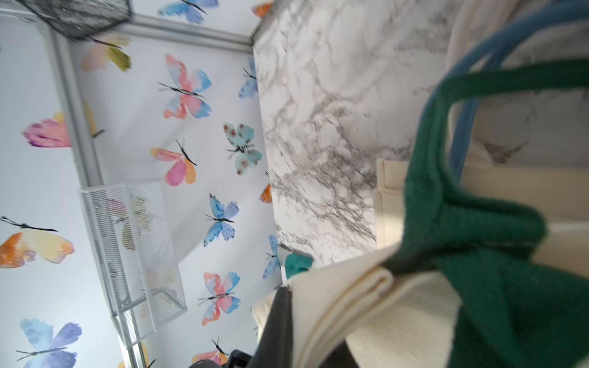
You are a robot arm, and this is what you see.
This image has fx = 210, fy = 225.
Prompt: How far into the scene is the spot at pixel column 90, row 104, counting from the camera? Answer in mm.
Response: 438

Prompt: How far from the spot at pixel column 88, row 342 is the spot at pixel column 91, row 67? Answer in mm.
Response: 568

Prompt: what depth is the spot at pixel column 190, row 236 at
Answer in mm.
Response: 569

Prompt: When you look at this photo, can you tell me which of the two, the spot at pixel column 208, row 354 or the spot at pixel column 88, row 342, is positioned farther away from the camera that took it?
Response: spot at pixel column 208, row 354

